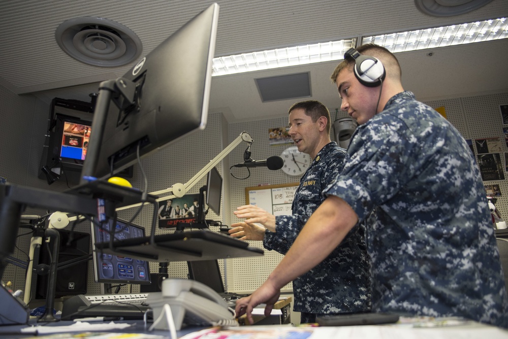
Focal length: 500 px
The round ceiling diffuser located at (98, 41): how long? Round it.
Roughly 0.5 meters at its longest.
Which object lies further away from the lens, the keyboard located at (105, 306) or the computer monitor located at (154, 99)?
That would be the keyboard.
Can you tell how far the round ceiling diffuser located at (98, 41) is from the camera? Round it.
I'd estimate 2.7 meters.
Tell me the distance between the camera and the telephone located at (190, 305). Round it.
1.1 meters.
